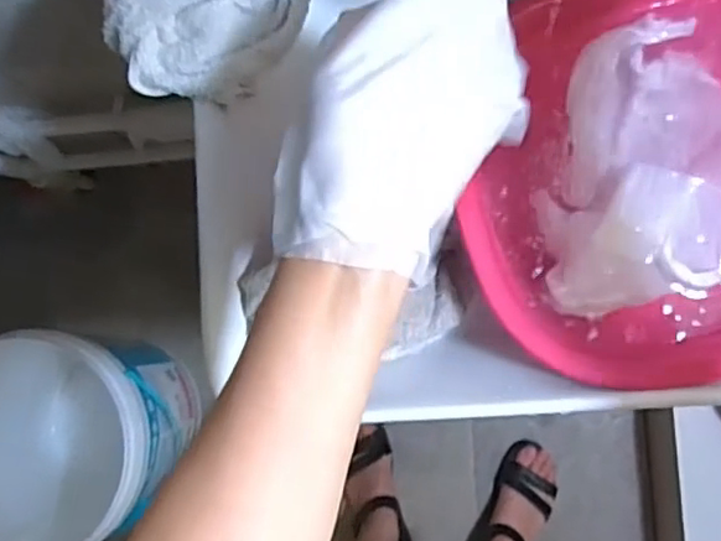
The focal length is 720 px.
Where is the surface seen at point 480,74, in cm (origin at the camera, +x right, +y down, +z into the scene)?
(6.2, -10.2, 36.7)

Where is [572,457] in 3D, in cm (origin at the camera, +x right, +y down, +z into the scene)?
(36.0, 31.5, 122.0)

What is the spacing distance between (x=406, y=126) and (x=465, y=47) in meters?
0.057

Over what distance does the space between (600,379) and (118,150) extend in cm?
79.1

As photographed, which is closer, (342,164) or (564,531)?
(342,164)

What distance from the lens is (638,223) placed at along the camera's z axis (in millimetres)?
480

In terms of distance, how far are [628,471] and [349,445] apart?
3.437 feet

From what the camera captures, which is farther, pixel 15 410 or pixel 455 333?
pixel 15 410

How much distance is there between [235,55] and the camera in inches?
18.48

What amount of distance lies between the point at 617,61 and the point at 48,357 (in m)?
0.913

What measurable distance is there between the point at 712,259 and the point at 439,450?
33.21 inches

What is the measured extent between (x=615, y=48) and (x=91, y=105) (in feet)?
2.175

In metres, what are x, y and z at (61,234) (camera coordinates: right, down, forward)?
(-0.576, -0.071, 1.420)

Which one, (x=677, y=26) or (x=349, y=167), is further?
(x=677, y=26)

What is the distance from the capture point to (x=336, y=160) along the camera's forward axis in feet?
1.077

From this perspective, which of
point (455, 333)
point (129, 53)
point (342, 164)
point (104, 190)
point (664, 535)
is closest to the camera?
point (342, 164)

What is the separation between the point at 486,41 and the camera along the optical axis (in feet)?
1.198

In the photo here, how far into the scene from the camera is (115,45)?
0.476 metres

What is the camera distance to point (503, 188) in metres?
0.491

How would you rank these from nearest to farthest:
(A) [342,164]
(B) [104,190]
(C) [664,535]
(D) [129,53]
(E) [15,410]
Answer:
(A) [342,164] → (D) [129,53] → (E) [15,410] → (C) [664,535] → (B) [104,190]

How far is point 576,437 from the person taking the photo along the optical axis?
1220 millimetres

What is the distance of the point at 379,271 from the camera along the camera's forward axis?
0.325 m

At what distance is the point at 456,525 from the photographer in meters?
1.246
